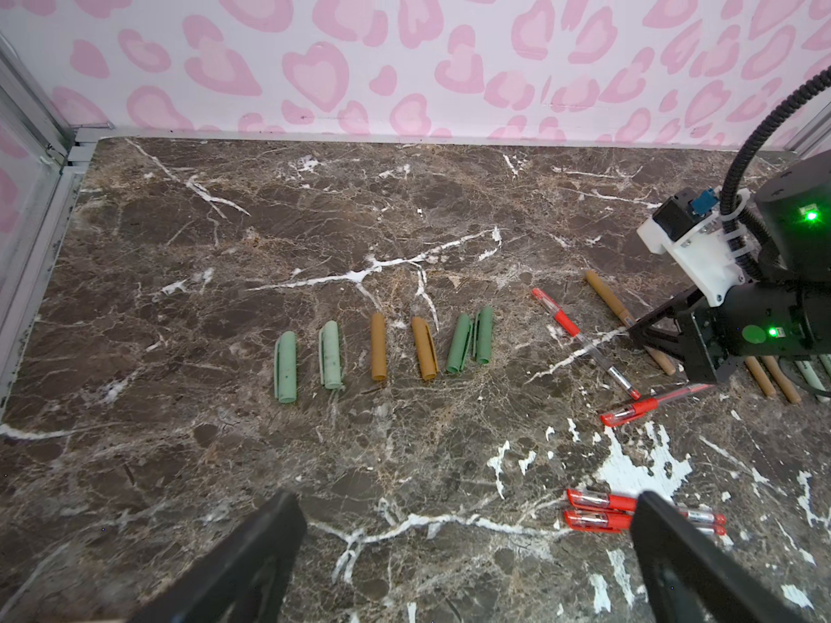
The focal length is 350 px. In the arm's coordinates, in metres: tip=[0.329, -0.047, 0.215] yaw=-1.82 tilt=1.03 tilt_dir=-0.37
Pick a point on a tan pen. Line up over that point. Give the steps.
Tan pen: pixel (595, 282)
Where the gripper would land: (411, 528)
Error right in the picture ≈ 0.195 m
Error up in the picture ≈ 0.232 m
Picture right, in the arm's axes = (cos(yaw), sin(yaw)) = (cos(-1.82), sin(-1.82)) = (-0.247, -0.969)
Picture up, in the arm's axes = (-sin(yaw), cos(yaw)) = (0.969, -0.247)
Move = error right · picture right + error up · picture up = 0.195 · (-0.247, -0.969) + 0.232 · (0.969, -0.247) = (0.177, -0.246) m
New position = tip + move = (0.329, -0.047) + (0.177, -0.246) = (0.506, -0.293) m
Length of the move = √(0.177² + (-0.246)²) = 0.303 m
Already lined up (within 0.02 m)? 0.303 ≥ 0.02, so no
